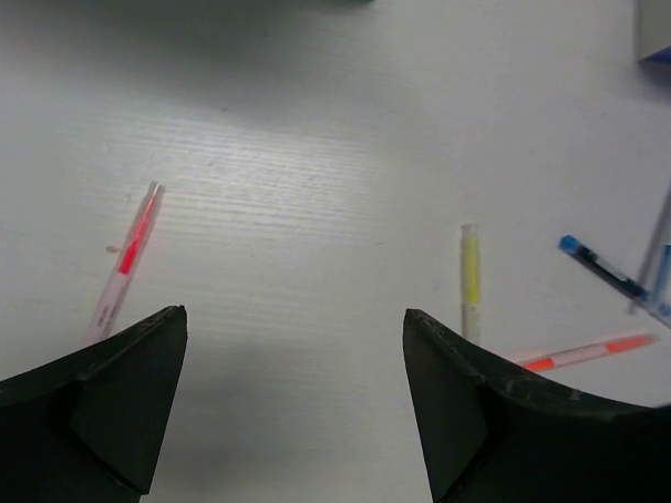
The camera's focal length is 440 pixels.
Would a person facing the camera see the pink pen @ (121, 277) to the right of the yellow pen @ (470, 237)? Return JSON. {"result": "yes"}
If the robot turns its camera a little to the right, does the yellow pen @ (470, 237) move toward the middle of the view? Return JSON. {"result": "yes"}
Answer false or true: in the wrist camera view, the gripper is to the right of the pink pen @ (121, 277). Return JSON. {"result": "true"}
